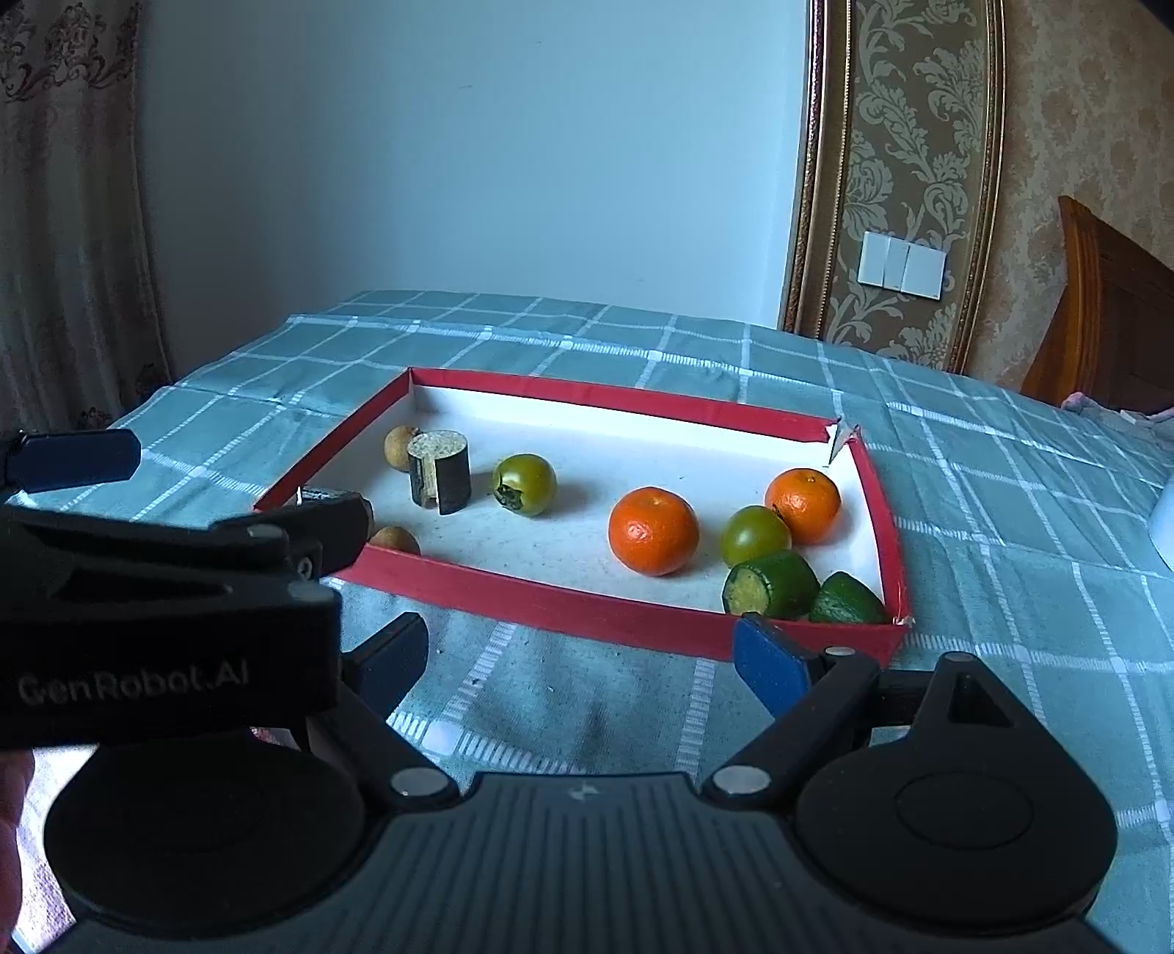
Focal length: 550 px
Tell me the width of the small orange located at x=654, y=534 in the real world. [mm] 43
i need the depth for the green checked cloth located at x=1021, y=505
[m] 0.339
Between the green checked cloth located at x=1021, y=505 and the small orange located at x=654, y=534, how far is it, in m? 0.332
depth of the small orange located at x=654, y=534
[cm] 25.5
